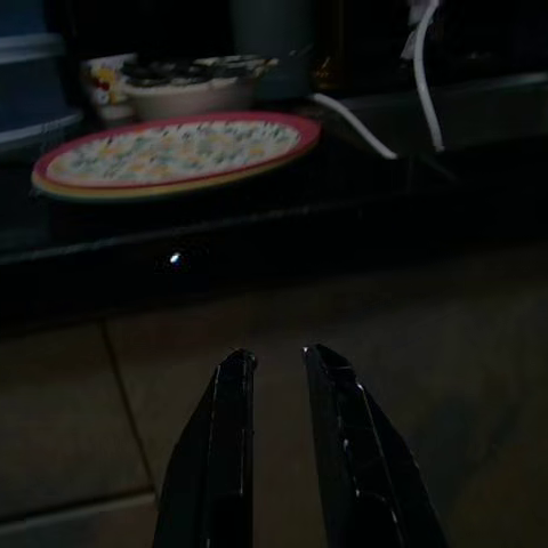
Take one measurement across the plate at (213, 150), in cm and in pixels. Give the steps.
Real size: about 19.8 cm
Endpoints: (32, 176), (319, 135)
Size in the image = sqrt((319 - 32)^2 + (176 - 135)^2) = 290 px
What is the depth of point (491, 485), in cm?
46.4
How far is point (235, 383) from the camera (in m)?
0.093
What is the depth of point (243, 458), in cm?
7.4
